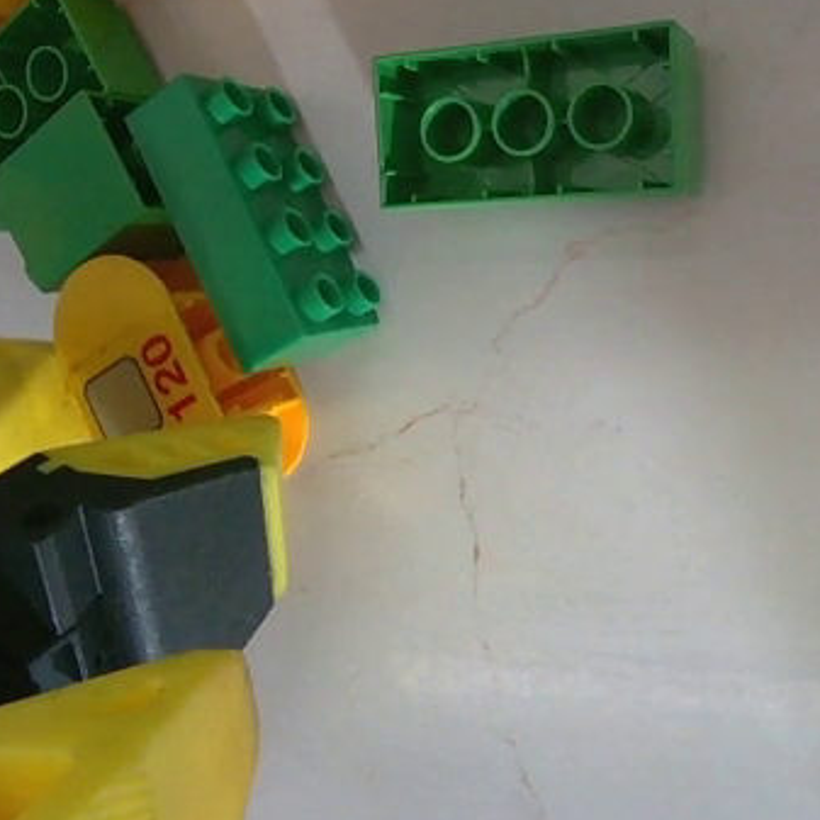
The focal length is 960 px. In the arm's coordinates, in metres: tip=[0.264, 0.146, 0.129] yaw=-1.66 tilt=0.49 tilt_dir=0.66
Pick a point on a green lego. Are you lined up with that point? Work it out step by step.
Green lego: at (568, 113)
Where the gripper would land: (746, 457)
Offset right in the image ≈ -0.032 m
Offset up in the image ≈ 0.070 m
Image right, in the arm's axes = (cos(yaw), sin(yaw)) = (cos(-1.66), sin(-1.66)) = (-0.089, -0.996)
Image up, in the arm's axes = (-sin(yaw), cos(yaw)) = (0.996, -0.089)
Move = offset right × image right + offset up × image up = -0.032 × (-0.089, -0.996) + 0.070 × (0.996, -0.089) = (0.073, 0.026) m
Goal = tip + move = (0.264, 0.146) + (0.073, 0.026) = (0.337, 0.172) m
Distance to move = √(0.073² + 0.026²) = 0.077 m
Lined up (within 0.02 m)? 0.077 ≥ 0.02, so no
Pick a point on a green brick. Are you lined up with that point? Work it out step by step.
Green brick: at (76, 198)
Where the gripper would land: (746, 457)
Offset right in the image ≈ -0.147 m
Offset up in the image ≈ 0.055 m
Image right, in the arm's axes = (cos(yaw), sin(yaw)) = (cos(-1.66), sin(-1.66)) = (-0.089, -0.996)
Image up, in the arm's axes = (-sin(yaw), cos(yaw)) = (0.996, -0.089)
Move = offset right × image right + offset up × image up = -0.147 × (-0.089, -0.996) + 0.055 × (0.996, -0.089) = (0.068, 0.142) m
Goal = tip + move = (0.264, 0.146) + (0.068, 0.142) = (0.332, 0.288) m
Distance to move = √(0.068² + 0.142²) = 0.157 m
Lined up (within 0.02 m)? 0.157 ≥ 0.02, so no
